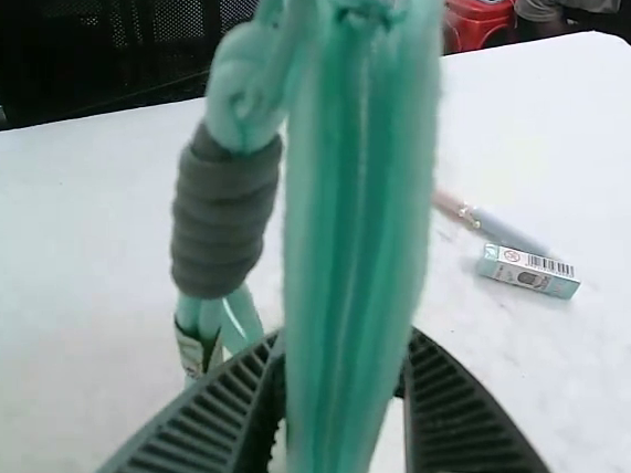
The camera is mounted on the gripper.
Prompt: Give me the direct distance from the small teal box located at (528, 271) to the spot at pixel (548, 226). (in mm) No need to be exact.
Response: 63 mm.

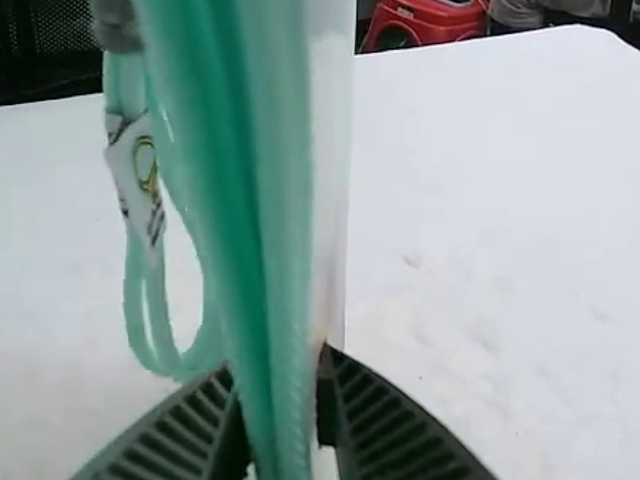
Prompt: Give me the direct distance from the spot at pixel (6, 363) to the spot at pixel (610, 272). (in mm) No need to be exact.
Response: 302 mm.

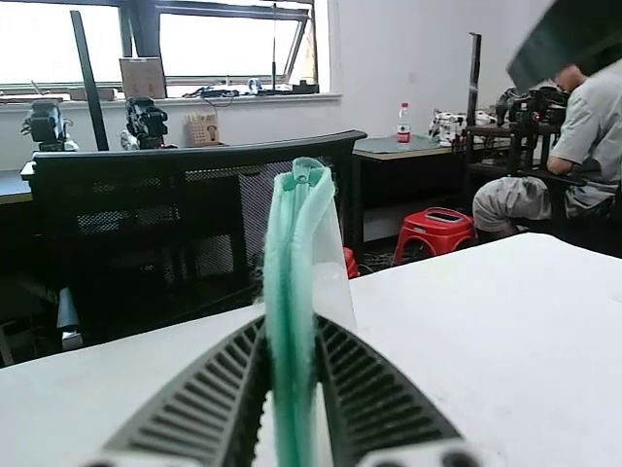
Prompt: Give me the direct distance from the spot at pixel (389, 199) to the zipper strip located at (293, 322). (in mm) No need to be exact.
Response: 2313 mm.

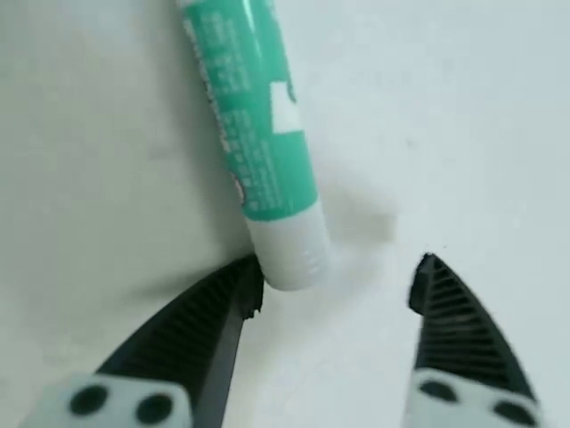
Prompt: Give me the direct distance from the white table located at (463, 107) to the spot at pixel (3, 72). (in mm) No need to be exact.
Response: 145 mm.

